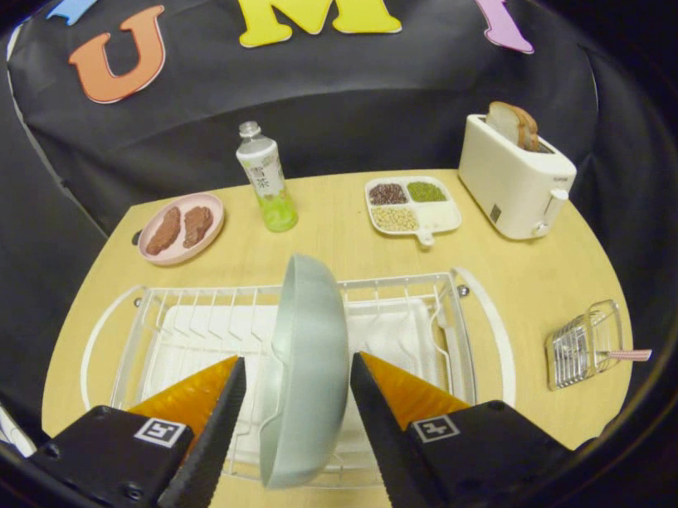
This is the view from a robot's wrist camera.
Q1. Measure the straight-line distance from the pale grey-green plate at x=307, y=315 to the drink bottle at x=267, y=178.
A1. 32.3 cm

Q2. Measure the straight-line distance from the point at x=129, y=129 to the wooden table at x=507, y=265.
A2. 90.2 cm

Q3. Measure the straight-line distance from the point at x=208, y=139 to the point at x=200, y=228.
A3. 27.0 cm

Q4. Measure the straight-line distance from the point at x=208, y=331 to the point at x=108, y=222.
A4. 72.9 cm

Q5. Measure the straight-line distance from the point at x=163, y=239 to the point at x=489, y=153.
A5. 64.6 cm

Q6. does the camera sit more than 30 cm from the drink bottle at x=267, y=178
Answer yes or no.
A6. yes

